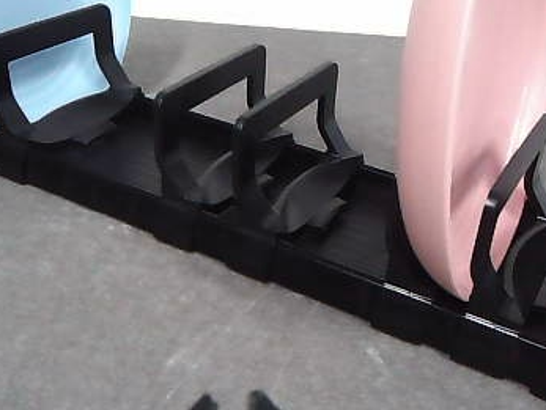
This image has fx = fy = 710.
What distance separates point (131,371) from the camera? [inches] roughly 11.3 in
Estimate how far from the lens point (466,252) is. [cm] roughly 32.6 cm
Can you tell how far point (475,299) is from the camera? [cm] roughly 30.2 cm
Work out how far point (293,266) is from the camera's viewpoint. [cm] roughly 33.7 cm
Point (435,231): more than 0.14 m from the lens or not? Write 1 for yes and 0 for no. 1
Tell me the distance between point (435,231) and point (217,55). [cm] roughly 40.5 cm
